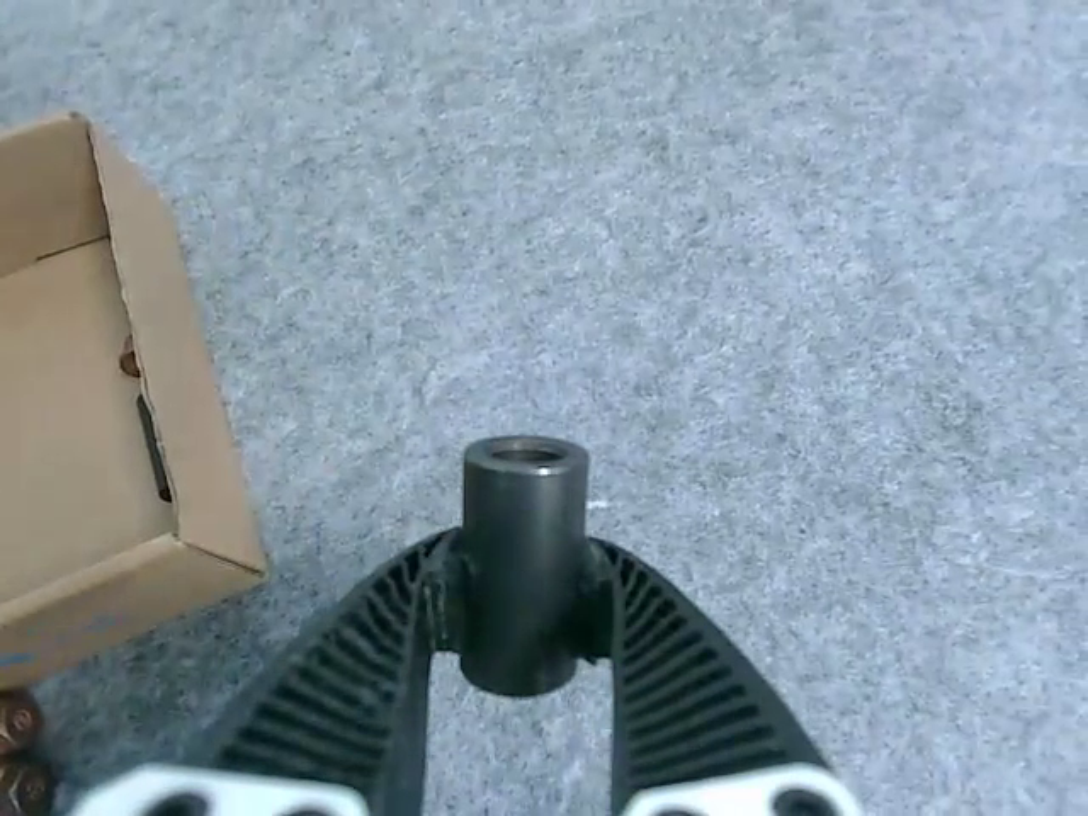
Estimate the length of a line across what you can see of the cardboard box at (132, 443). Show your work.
Real size ≈ 15.2 cm
Endpoints: (132, 165), (132, 636)
Size in pixels = 636 − 165 = 471 px
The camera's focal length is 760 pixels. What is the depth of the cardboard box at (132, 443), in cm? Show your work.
Depth = focal length × real size / size in pixels = 760 × 15.2 / 471 = 24.5 cm
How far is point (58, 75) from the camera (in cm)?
31.8
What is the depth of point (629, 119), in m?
0.282
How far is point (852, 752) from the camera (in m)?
0.202
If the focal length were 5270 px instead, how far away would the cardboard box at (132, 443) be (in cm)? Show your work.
Depth = focal length × real size / size in pixels = 5270 × 15.2 / 471 = 170.1 cm
